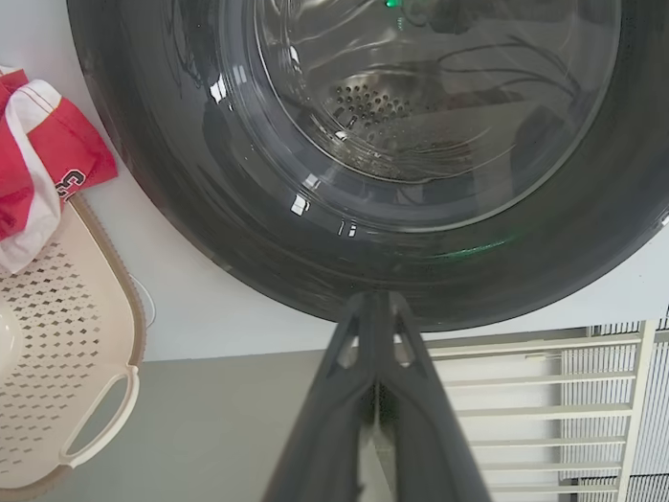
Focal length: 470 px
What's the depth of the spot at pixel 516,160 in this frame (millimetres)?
400 millimetres.

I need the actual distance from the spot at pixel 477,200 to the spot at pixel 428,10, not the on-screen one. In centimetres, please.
16.9 centimetres.

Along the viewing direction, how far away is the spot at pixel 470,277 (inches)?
17.0 inches.

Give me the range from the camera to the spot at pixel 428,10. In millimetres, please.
370 millimetres.

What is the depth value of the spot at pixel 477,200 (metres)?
0.426 metres.

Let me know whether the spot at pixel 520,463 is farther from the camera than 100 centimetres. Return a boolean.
True

